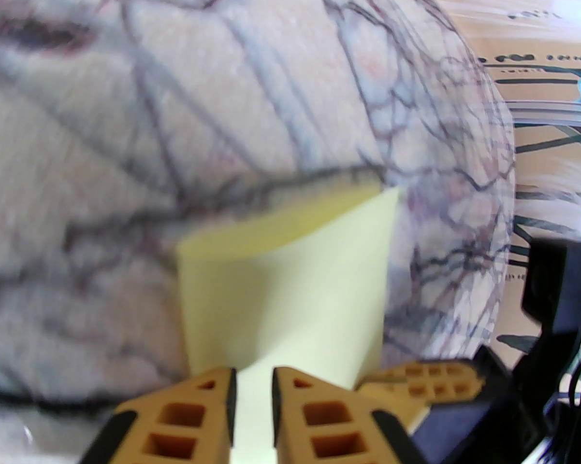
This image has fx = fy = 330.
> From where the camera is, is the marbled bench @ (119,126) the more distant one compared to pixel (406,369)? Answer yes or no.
No.
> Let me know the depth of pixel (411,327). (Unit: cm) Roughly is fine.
18
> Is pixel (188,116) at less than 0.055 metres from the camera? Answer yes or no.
No.
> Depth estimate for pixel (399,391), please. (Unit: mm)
130
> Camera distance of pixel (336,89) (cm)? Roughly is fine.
11
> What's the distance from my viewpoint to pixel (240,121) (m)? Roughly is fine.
0.08
